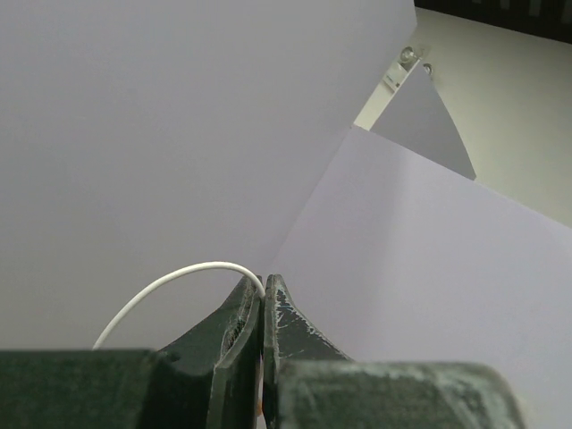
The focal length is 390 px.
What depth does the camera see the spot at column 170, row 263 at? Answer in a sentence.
From where the picture was taken, the spot at column 170, row 263 is about 72.2 cm away.
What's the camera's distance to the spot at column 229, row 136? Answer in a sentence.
The camera is separated from the spot at column 229, row 136 by 68.5 cm.
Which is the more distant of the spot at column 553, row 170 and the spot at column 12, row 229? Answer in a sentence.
Ranking the spot at column 553, row 170 and the spot at column 12, row 229 by depth, the farther comes out as the spot at column 553, row 170.
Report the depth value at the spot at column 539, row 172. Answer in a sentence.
The range from the camera to the spot at column 539, row 172 is 217.2 cm.
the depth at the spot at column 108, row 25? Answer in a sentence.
The photo places the spot at column 108, row 25 at a depth of 45.4 cm.
